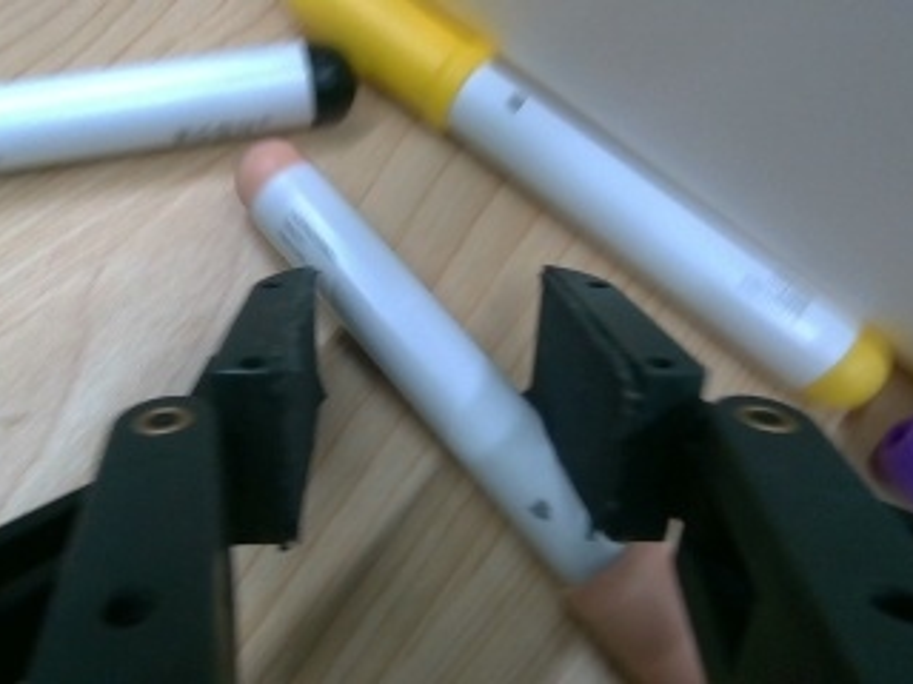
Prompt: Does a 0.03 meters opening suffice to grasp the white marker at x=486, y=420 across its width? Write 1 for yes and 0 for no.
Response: 1

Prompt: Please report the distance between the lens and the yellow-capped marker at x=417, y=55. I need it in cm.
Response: roughly 11.7 centimeters

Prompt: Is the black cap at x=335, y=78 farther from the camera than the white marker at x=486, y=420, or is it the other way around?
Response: the black cap

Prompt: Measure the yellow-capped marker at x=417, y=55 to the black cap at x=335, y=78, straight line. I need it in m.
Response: roughly 0.016 meters

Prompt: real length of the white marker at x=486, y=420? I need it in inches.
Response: roughly 3.6 inches

